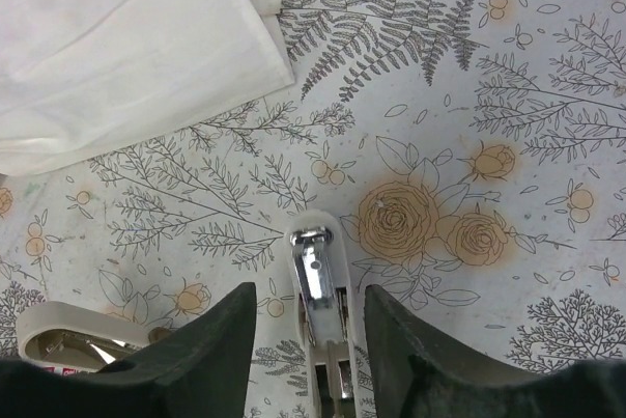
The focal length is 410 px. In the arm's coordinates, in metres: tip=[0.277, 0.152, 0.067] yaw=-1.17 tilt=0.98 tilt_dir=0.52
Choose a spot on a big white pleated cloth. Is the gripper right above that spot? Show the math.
Big white pleated cloth: pixel (90, 74)
Spot straight below the gripper: (318, 293)
Gap right in the picture ≈ -0.119 m
Gap up in the picture ≈ 0.110 m
Picture right, in the arm's axes = (cos(yaw), sin(yaw)) = (cos(-1.17), sin(-1.17)) = (0.390, -0.921)
Picture up, in the arm's axes = (-sin(yaw), cos(yaw)) = (0.921, 0.390)
Move = gap right * picture right + gap up * picture up = -0.119 * (0.390, -0.921) + 0.110 * (0.921, 0.390) = (0.055, 0.152) m
New position = tip + move = (0.277, 0.152) + (0.055, 0.152) = (0.332, 0.304) m
Distance to move = sqrt(0.055^2 + 0.152^2) = 0.162 m
Lined up (within 0.02 m)? 0.162 >= 0.02, so no
